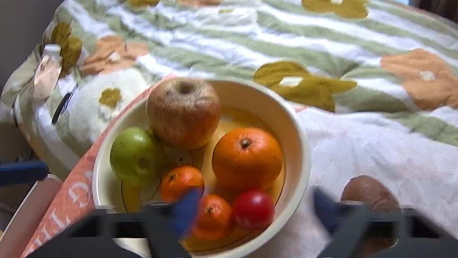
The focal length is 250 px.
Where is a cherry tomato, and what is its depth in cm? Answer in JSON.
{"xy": [254, 206], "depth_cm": 17.5}
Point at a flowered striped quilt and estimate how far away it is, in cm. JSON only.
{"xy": [383, 63], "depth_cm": 63.1}
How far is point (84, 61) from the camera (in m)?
0.719
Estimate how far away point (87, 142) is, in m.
0.537
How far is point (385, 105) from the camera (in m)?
0.520
